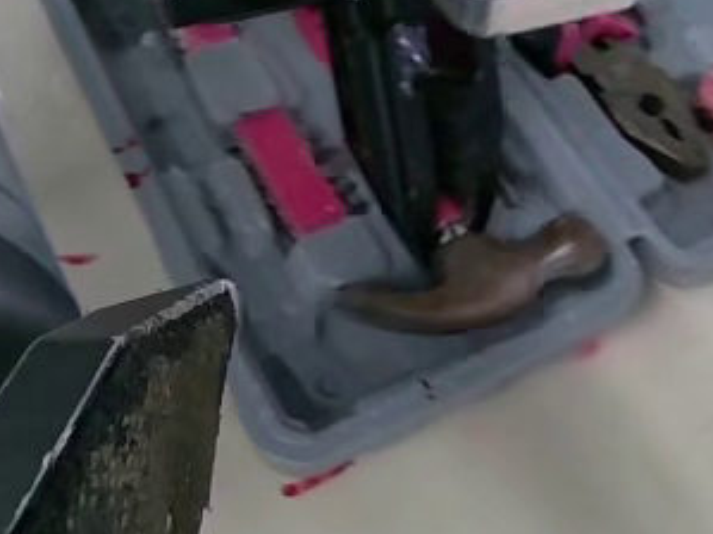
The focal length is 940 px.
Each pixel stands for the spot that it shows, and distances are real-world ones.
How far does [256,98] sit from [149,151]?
0.121 ft

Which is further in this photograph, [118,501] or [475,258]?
[475,258]

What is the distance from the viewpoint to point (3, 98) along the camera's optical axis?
12.43 inches

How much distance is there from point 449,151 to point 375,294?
45 mm

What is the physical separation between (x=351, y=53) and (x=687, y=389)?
0.135 meters

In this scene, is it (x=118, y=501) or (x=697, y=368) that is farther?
(x=697, y=368)

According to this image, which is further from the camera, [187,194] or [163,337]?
[187,194]

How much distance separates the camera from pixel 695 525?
243mm

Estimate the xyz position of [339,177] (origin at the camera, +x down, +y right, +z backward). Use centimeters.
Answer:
(-2.7, -0.4, -28.3)

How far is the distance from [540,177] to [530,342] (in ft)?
0.193

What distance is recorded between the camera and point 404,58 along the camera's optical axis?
0.751 feet

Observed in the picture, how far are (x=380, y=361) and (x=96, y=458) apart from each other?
187 mm

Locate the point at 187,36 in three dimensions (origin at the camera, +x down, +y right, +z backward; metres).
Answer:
(-0.074, -0.053, -0.306)

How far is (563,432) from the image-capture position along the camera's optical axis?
0.837 ft

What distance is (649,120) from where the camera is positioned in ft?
0.974

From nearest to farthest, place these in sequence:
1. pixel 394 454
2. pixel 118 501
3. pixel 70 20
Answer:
pixel 118 501 < pixel 394 454 < pixel 70 20

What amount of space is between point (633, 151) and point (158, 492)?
24.0 cm

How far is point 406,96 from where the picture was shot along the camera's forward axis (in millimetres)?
234

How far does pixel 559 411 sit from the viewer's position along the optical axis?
25.8 centimetres

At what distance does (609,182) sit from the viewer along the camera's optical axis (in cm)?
28.0

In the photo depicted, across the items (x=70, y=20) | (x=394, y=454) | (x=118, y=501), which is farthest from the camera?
(x=70, y=20)

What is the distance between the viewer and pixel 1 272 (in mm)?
494

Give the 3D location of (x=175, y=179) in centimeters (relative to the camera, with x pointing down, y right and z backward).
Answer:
(-2.5, -5.2, -28.2)
